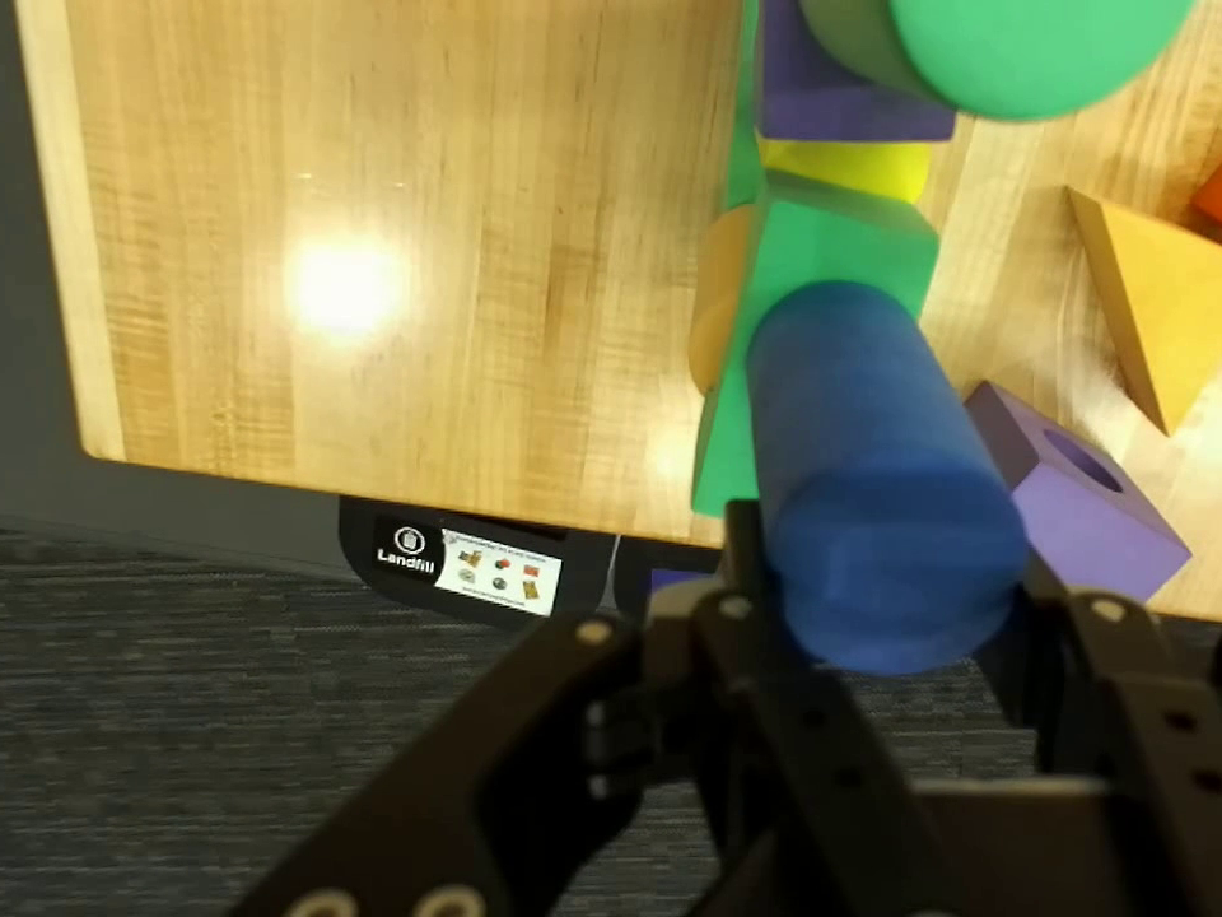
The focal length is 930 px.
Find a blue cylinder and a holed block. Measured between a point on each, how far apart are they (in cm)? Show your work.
Blue cylinder: pixel (898, 549), depth ≈ 13.5 cm
Holed block: pixel (1101, 536), depth ≈ 34.7 cm
Gap across the image ≈ 12.2 cm
Depth gap = 34.7 - 13.5 = 21.2 cm
Total distance = √(gap across the image² + depth gap²) = √(12.2² + 21.2²) = 24.5 cm
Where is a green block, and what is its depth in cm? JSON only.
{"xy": [835, 233], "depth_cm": 19.0}
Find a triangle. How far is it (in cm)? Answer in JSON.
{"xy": [1181, 288], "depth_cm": 34.4}
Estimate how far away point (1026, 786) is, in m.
0.095
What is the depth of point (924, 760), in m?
1.898
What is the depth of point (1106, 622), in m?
0.123
